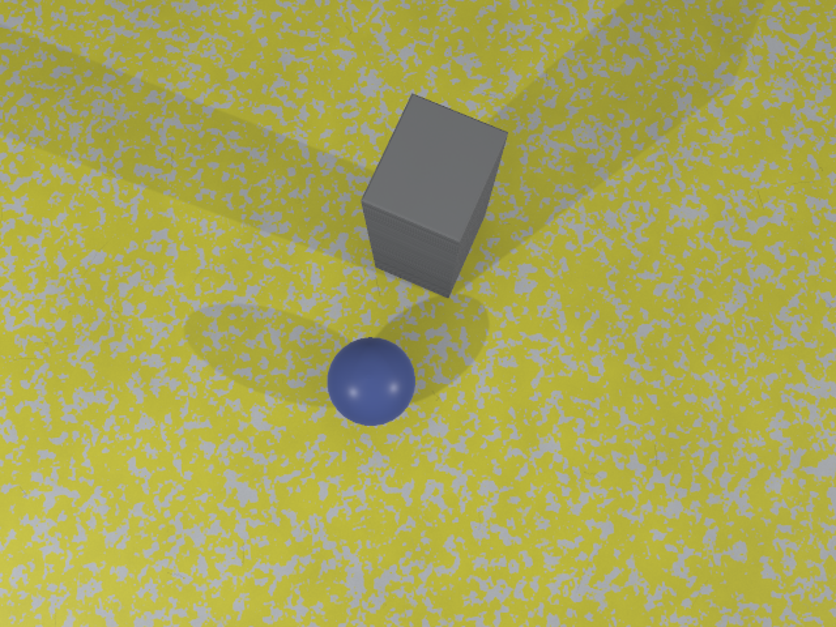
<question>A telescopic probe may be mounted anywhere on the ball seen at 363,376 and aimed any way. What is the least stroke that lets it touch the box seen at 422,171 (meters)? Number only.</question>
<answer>0.033</answer>
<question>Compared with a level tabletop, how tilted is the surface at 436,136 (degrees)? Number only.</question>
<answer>0</answer>
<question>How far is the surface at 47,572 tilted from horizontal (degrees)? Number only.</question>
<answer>0</answer>
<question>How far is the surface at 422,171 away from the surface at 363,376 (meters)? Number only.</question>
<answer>0.093</answer>
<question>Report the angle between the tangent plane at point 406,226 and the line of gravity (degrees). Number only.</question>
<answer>1</answer>
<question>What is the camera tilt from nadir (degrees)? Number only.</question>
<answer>11</answer>
